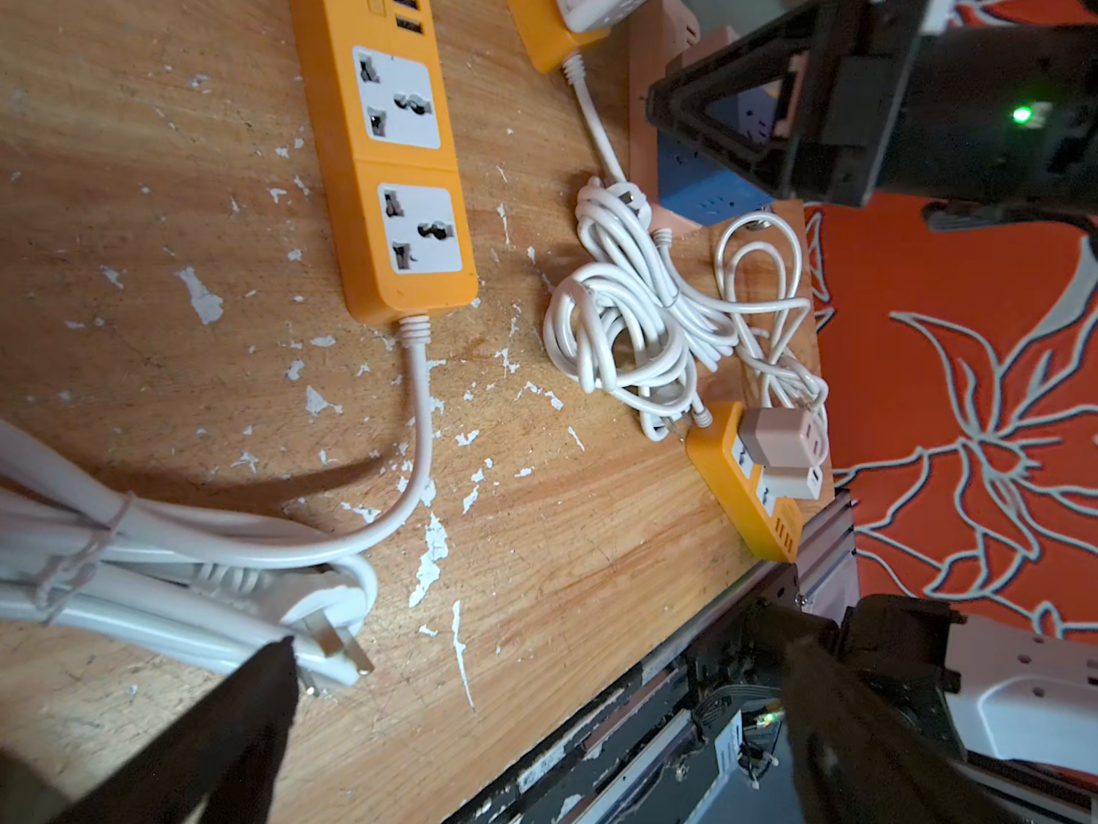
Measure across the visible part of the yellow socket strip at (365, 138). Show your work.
Physical size ≈ 5.4 cm
Endpoints: (316, 147), (449, 123)
Apparent size = √((449 - 316)² + (147 - 123)²) = 135 px
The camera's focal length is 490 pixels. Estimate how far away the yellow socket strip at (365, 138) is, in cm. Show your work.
Distance = focal length × physical size / apparent size = 490 × 5.4 / 135 = 19.6 cm
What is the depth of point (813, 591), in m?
0.515
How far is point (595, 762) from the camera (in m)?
0.294
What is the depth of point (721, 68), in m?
0.223
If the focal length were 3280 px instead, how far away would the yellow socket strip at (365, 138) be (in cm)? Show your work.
Distance = focal length × physical size / apparent size = 3280 × 5.4 / 135 = 131.2 cm
